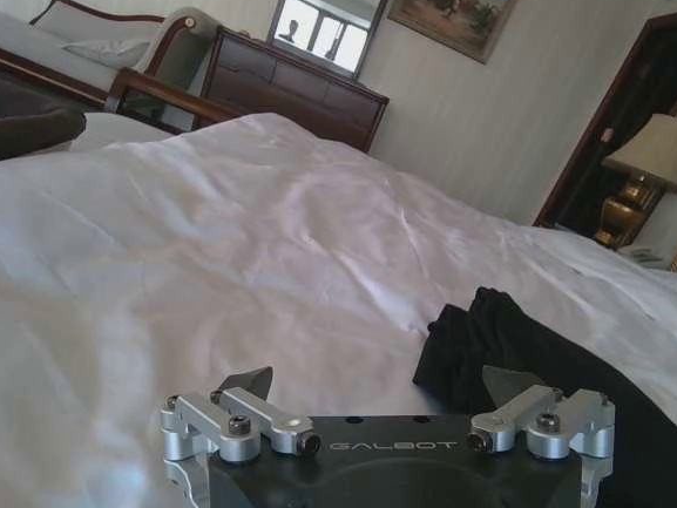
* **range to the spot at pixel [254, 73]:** 295 centimeters.
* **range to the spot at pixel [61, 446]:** 19 centimeters.
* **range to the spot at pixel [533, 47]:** 333 centimeters.
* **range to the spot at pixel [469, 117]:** 348 centimeters.
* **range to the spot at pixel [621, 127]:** 335 centimeters.
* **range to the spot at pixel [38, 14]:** 326 centimeters.
